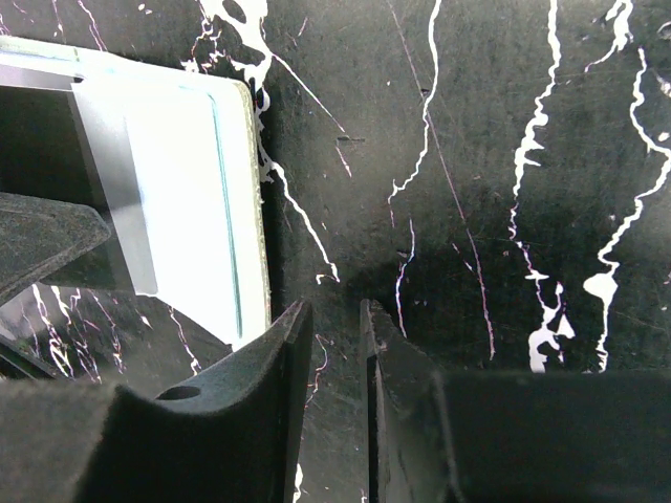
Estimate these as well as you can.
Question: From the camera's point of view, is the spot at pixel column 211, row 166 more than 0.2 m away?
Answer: No

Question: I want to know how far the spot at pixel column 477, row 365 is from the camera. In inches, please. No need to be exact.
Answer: 5 in

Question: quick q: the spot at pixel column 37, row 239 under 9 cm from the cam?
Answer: No

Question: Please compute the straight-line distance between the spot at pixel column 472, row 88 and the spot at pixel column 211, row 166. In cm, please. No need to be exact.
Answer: 9 cm

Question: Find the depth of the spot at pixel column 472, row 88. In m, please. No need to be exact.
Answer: 0.11 m

